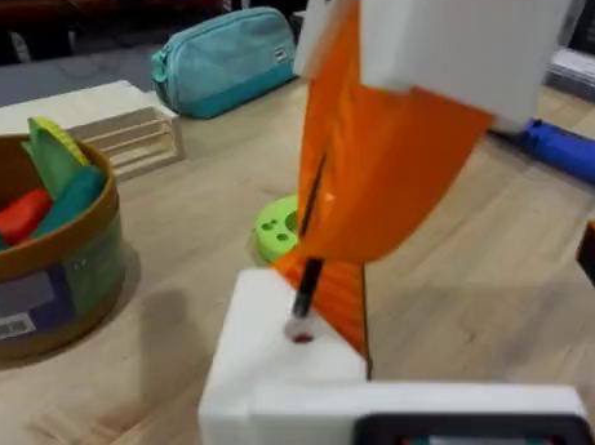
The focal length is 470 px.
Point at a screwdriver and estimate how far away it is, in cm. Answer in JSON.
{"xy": [569, 152], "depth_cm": 54.8}
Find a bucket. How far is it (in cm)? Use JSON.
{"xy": [39, 289], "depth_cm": 27.2}
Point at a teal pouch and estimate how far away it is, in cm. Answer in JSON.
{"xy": [222, 62], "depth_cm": 58.8}
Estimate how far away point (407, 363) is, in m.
0.336
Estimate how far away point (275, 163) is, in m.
0.523
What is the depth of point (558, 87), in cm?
79.8
